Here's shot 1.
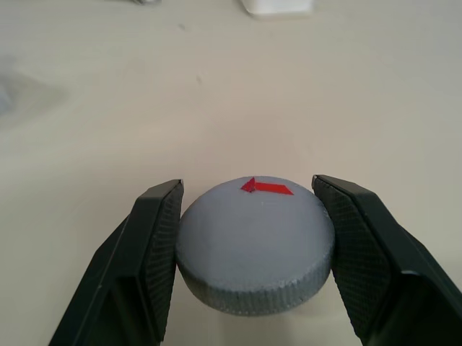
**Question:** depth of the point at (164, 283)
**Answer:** The point at (164, 283) sits about 0.070 m away.

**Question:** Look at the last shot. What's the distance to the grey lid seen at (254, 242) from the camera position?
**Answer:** Depth: 0.074 m.

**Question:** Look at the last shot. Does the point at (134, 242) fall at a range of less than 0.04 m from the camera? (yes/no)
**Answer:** No

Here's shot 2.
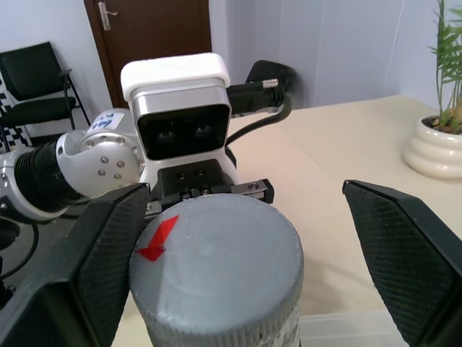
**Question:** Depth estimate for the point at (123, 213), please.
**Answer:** 0.076 m or so.

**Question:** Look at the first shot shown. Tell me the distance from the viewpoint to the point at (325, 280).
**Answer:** Its depth is about 0.074 m.

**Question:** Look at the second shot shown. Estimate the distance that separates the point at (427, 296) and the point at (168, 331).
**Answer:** About 0.058 m, straight-line.

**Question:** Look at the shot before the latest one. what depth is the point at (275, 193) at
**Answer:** The camera is 0.088 m from the point at (275, 193).

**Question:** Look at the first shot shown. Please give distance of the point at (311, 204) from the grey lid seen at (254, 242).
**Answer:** I get 0.024 m.

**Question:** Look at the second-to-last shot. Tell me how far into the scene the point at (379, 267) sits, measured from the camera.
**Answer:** It's roughly 0.060 m from the lens.

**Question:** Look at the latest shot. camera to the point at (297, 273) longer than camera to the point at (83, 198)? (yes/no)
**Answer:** No

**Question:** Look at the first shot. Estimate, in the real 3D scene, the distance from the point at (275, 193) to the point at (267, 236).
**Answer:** About 0.017 m, straight-line.

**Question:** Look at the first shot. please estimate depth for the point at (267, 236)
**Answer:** The camera is 0.075 m from the point at (267, 236).

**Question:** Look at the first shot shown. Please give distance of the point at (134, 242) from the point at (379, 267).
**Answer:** They're about 0.053 m apart.

